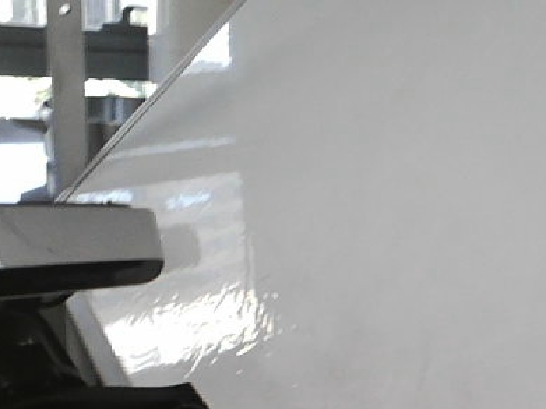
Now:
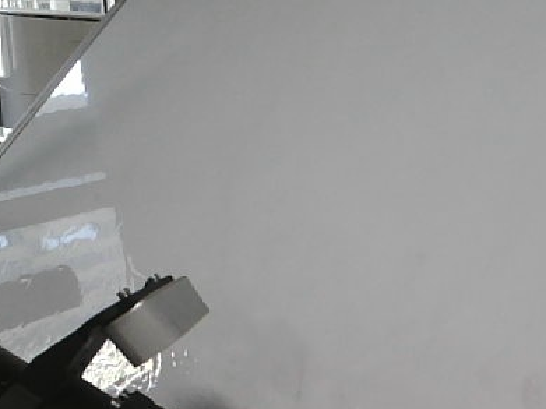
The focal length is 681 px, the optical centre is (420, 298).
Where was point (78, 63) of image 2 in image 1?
[227, 24]
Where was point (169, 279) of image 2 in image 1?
moved
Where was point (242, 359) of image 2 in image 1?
[363, 341]
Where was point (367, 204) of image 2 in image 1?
[511, 194]
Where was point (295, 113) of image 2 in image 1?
[440, 92]
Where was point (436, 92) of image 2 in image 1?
out of view
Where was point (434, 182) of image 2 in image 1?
out of view
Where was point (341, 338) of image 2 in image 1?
[470, 334]
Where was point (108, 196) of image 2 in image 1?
[243, 160]
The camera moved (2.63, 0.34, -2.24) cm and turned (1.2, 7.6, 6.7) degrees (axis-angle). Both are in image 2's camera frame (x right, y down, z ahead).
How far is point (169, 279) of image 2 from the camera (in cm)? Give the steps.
Match in image 1: it moved, so can't triangulate
Depth by eye ≈ 28.7 cm
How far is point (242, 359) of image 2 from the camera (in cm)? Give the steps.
Match in image 1: (363, 341)
Lens distortion: small
Corrected for the turn = (363, 341) rotated by (-1.2, -7.6, -6.7) degrees = (277, 368)
Parallax in x = 277 - 242 = 35 px
Pixels from centre = 277 - 420 = -143 px
Depth = (focal length · move right - pixels from centre · move ahead) / parallax = (681 · 2.63 - (-143) · (-2.24)) / 35 = (1791.03 - 320.32) / 35 = 1470.71 / 35 = 42.0 cm
